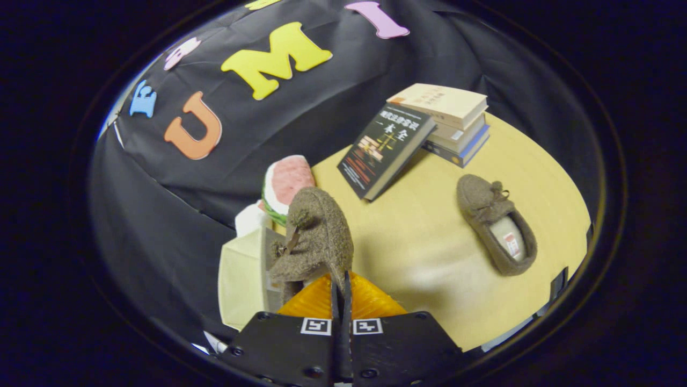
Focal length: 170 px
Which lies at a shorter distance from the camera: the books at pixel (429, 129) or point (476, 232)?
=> point (476, 232)
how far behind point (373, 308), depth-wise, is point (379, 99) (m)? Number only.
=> 0.529
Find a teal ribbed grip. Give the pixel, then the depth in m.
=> Not in the image.
